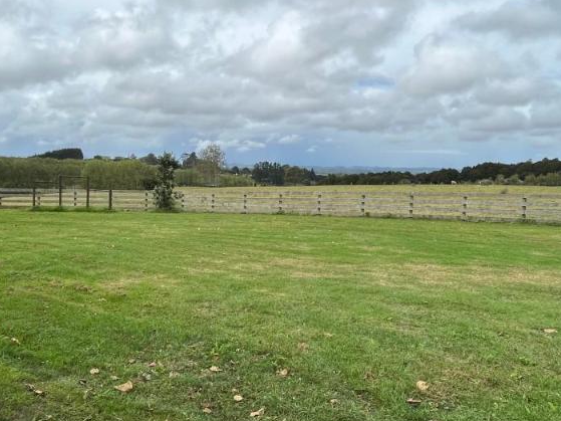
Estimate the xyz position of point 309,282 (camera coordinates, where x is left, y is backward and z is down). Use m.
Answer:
(-0.40, -8.32, 1.20)

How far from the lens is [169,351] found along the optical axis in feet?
15.9

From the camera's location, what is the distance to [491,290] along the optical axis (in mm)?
8460

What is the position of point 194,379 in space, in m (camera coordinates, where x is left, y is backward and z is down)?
(0.80, -4.27, 1.49)

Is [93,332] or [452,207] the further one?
[452,207]

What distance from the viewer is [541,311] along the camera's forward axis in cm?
724

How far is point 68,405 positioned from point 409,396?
2.78 meters

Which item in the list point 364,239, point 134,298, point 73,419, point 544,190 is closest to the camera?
point 73,419

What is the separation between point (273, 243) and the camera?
539 inches

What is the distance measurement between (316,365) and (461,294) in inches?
159

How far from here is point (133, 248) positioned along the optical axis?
11.1 metres

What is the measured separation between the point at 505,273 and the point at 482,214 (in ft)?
49.8

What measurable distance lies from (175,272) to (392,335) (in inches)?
165

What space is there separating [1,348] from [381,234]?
1424cm

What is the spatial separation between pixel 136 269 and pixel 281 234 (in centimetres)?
829

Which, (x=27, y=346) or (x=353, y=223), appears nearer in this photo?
(x=27, y=346)

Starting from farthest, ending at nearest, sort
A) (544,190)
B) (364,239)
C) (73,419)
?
(544,190), (364,239), (73,419)

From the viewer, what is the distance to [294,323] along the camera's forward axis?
19.6 feet

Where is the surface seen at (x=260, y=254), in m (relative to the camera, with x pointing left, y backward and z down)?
(0.57, -11.37, 1.02)

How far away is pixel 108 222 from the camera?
18443 millimetres

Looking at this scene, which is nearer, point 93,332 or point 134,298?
point 93,332

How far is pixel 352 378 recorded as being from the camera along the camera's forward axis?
456 cm

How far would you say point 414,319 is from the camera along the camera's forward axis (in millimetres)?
6459
